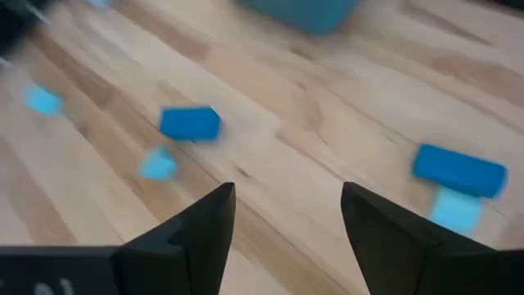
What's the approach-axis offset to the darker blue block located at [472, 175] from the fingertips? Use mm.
104 millimeters
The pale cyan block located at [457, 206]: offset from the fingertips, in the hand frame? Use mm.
Right: 159 millimeters, down: 73 millimeters, forward: 105 millimeters
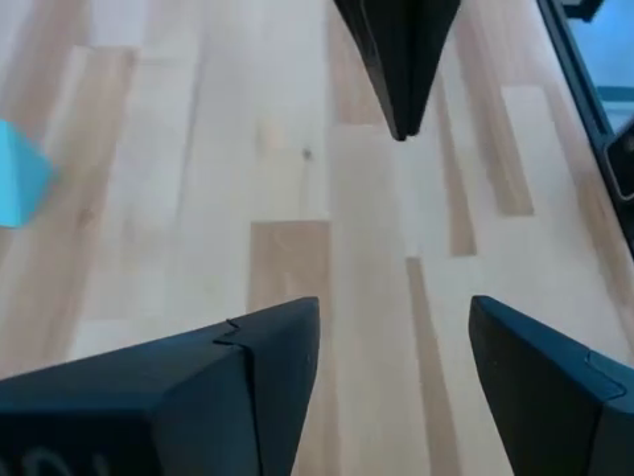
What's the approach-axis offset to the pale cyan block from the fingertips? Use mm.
133 millimeters
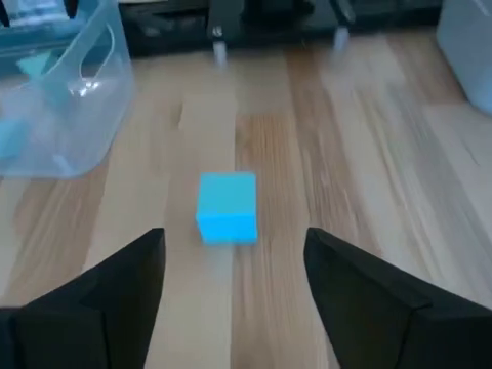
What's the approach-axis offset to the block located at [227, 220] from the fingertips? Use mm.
62 millimeters
